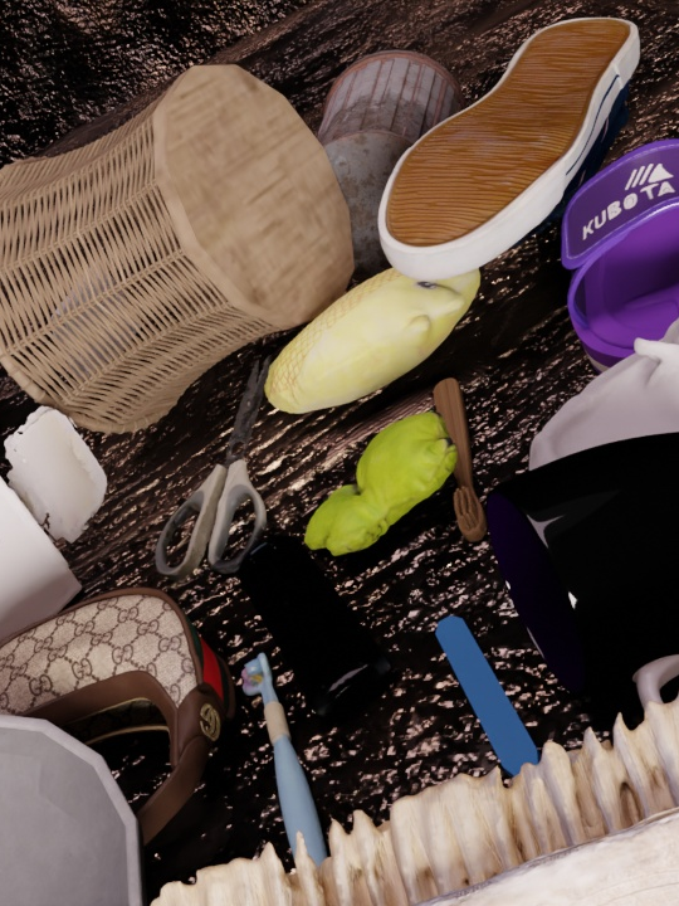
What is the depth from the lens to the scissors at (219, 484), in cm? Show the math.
Opposite edges: (269, 360), (154, 565)
Physical span across the line of sight ~ 14.7 cm
Span in the image = sqrt((269 - 154)**2 + (565 - 360)**2) = 235 px
Focal length ~ 1150 px
Depth = focal length * physical span / span in the image = 1150 * 14.7 / 235 = 71.9 cm
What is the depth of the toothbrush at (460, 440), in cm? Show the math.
Opposite edges: (443, 379), (475, 542)
Physical span across the line of sight ~ 9.1 cm
Span in the image = sqrt((475 - 443)**2 + (542 - 379)**2) = 166 px
Depth = focal length * physical span / span in the image = 1150 * 9.1 / 166 = 63.0 cm
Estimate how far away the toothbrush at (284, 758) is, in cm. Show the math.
Opposite edges: (256, 656), (318, 865)
Physical span across the line of sight ~ 9.3 cm
Span in the image = sqrt((318 - 256)**2 + (865 - 656)**2) = 218 px
Depth = focal length * physical span / span in the image = 1150 * 9.3 / 218 = 49.1 cm
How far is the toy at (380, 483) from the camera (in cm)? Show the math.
Opposite edges: (306, 545), (445, 428)
Physical span across the line of sight ~ 9.6 cm
Span in the image = sqrt((445 - 306)**2 + (545 - 428)**2) = 182 px
Depth = focal length * physical span / span in the image = 1150 * 9.6 / 182 = 60.7 cm
